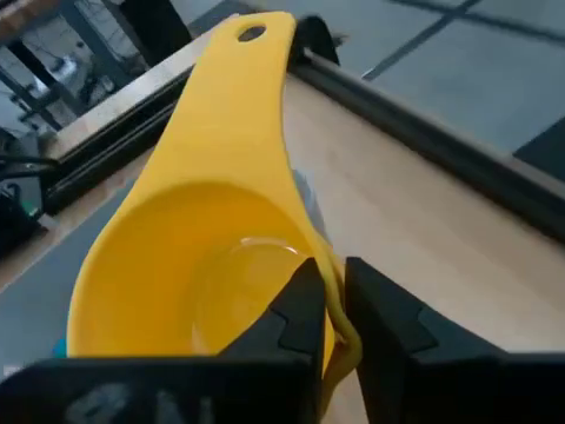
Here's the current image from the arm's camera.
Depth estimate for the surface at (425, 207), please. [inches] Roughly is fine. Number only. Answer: 10
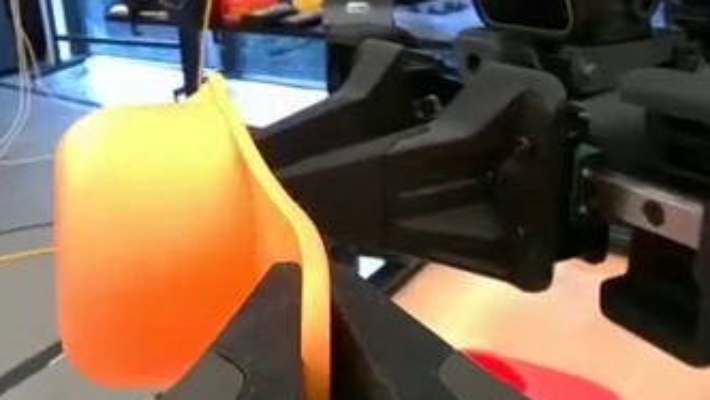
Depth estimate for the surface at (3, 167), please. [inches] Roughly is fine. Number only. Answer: 126
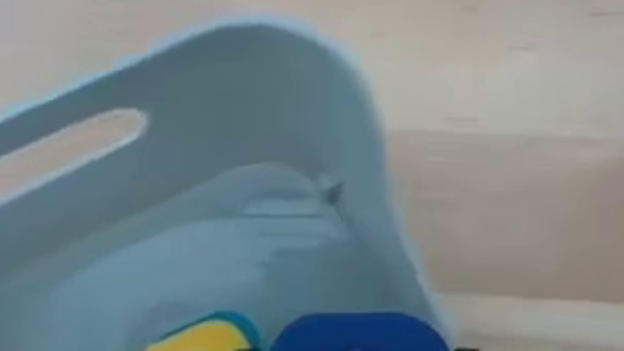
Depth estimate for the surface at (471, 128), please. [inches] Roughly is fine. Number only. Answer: 8
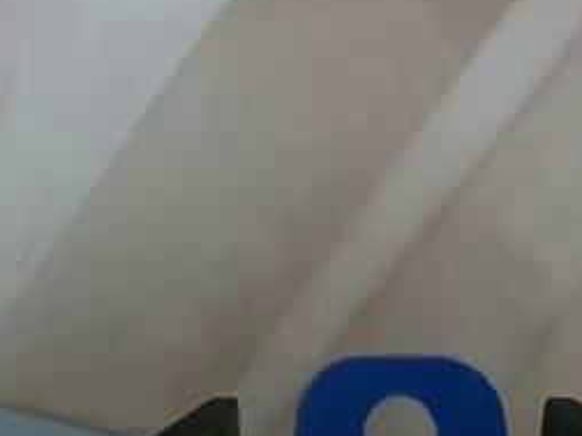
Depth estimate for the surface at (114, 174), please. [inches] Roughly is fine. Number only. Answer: 6
